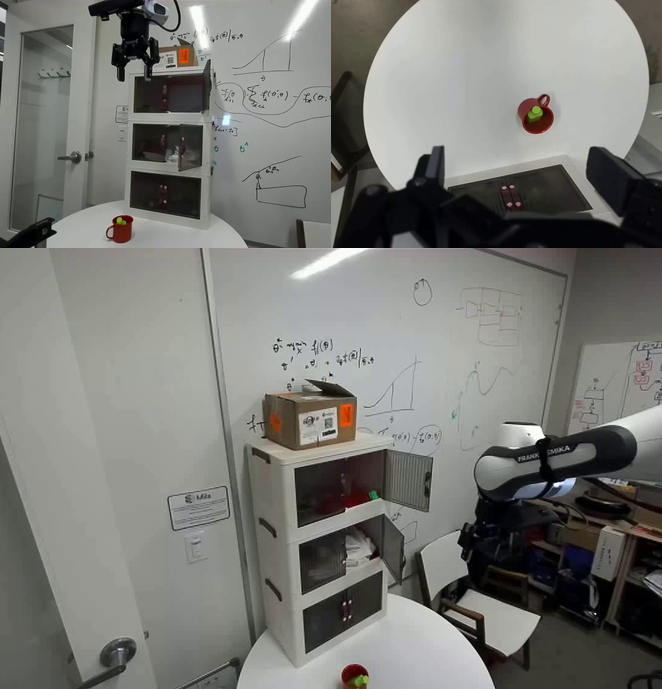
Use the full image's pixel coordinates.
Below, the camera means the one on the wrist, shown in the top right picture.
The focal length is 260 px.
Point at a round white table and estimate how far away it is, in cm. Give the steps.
Pixel: (451, 89)
Edge pixels: (364, 98), (647, 72)
Size in pixels = √((647 - 364)² + (98 - 72)²) = 284 px
Real size ≈ 86.2 cm
Distance = focal length · real size / size in pixels = 260 · 86.2 / 284 = 78.9 cm
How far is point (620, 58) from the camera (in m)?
0.764
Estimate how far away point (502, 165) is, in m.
0.917
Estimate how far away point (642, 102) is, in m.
0.832
